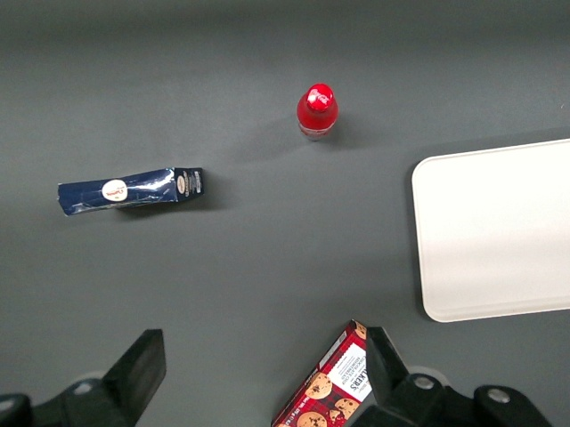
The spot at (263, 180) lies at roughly 53.9 cm from the camera.
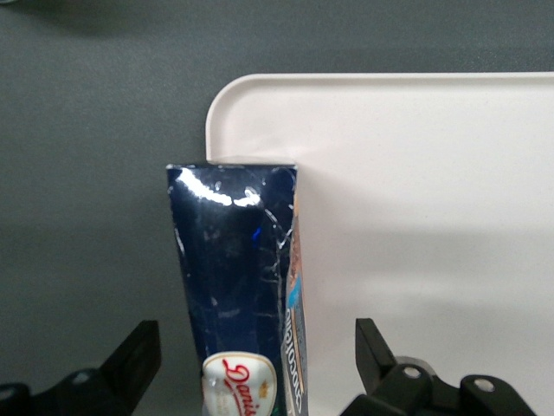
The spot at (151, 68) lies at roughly 18.6 cm from the camera.
